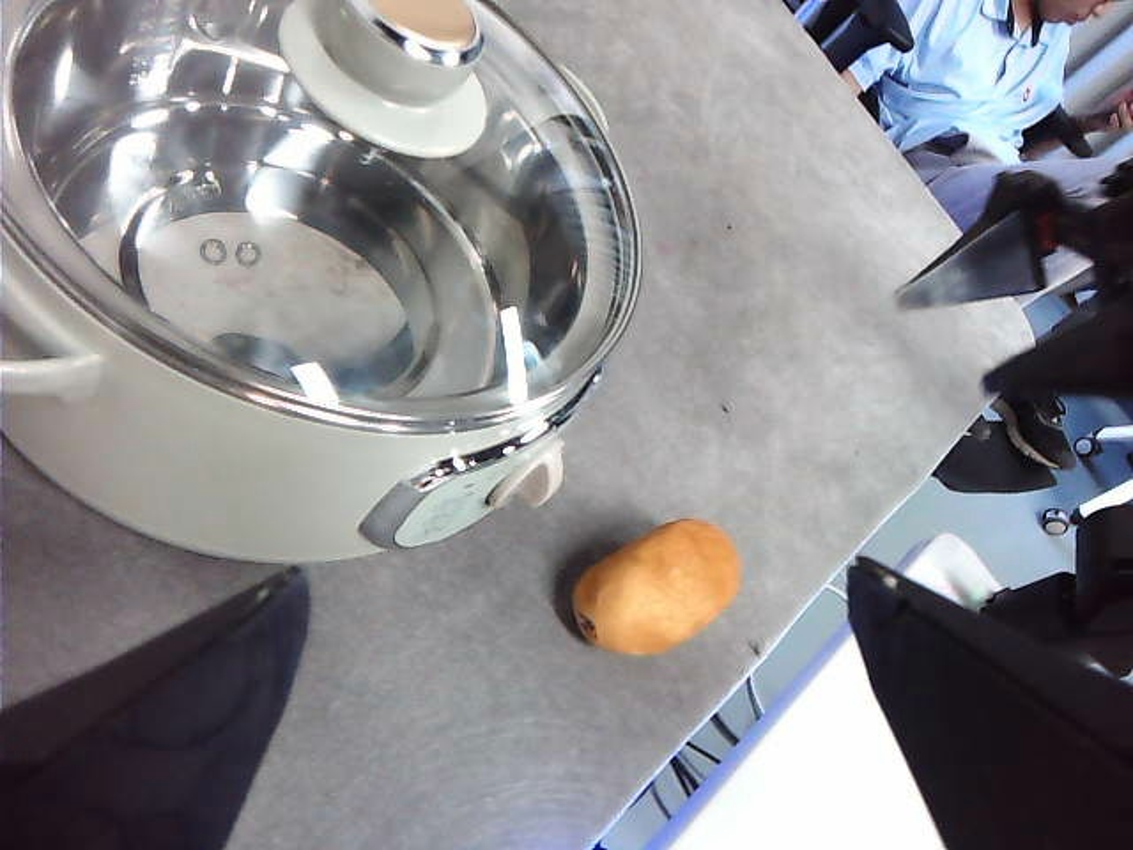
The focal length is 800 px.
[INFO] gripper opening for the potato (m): 0.055
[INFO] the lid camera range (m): 0.403
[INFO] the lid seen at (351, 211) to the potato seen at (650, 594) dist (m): 0.241
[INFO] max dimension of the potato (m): 0.093
